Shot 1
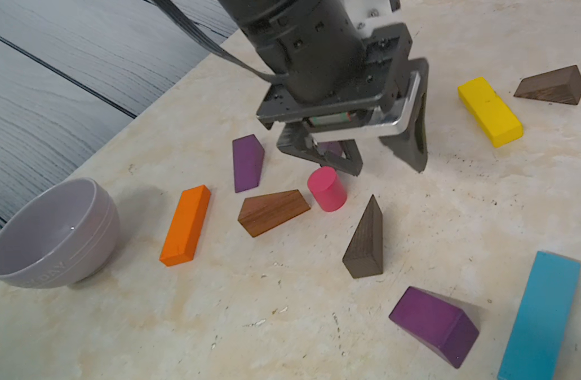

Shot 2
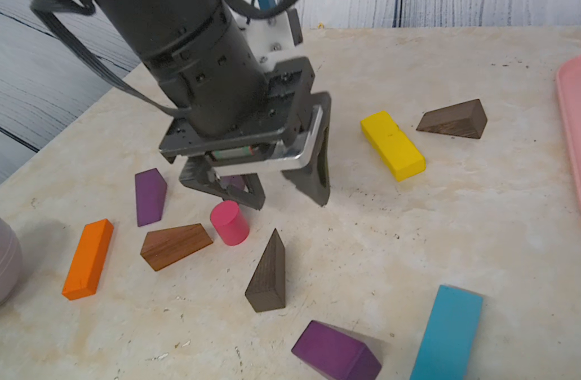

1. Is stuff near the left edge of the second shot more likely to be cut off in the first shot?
No.
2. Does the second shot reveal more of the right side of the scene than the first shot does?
Yes.
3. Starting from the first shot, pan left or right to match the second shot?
Right.
